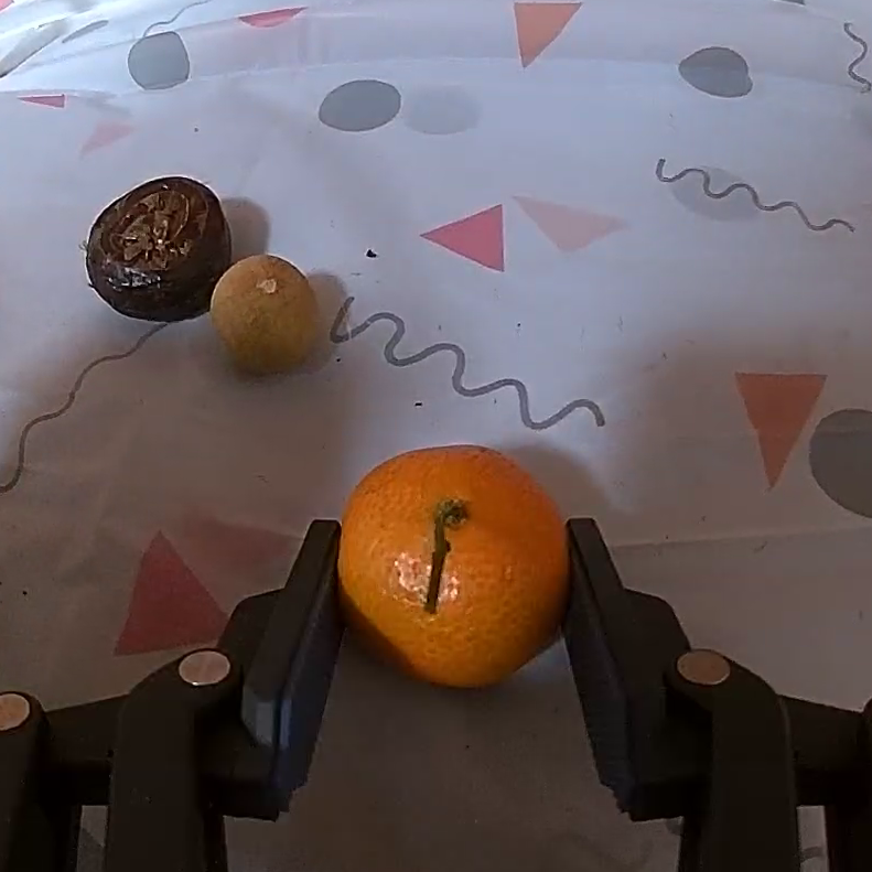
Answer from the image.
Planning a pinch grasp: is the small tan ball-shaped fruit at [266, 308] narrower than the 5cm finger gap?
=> yep
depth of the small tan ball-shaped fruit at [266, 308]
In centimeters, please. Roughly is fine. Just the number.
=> 14
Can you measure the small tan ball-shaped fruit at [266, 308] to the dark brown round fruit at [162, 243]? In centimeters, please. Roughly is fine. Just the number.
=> 4
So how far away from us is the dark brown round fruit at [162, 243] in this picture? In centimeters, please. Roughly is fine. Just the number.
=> 16
